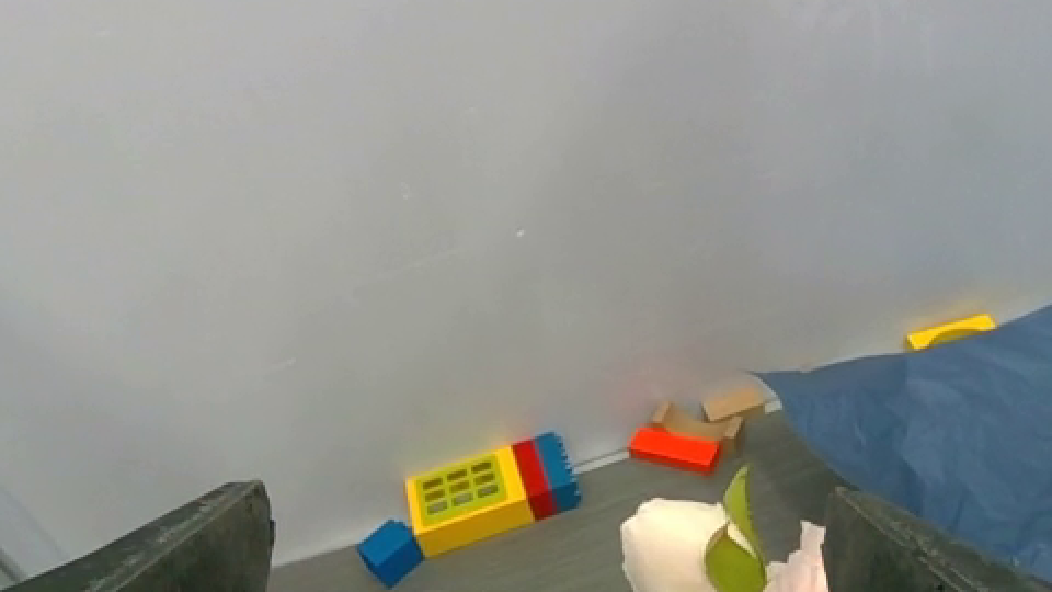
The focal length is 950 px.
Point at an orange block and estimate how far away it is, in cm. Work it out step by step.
Pixel: (660, 448)
Endpoints: (632, 440), (718, 459)
Span in the image = √((718 − 632)² + (459 − 440)²) = 88 px
Real span ≈ 7.6 cm
Depth = focal length × real span ÷ span in the image = 950 × 7.6 ÷ 88 = 82.0 cm
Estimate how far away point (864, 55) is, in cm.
67.2
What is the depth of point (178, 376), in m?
0.708
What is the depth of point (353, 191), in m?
0.649
